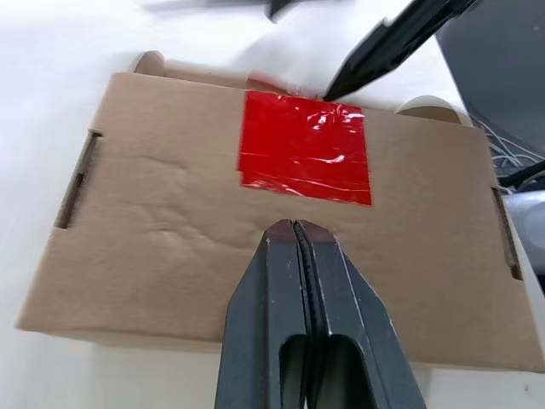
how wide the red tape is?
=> 1.7 in
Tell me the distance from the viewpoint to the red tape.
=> 4.5 in
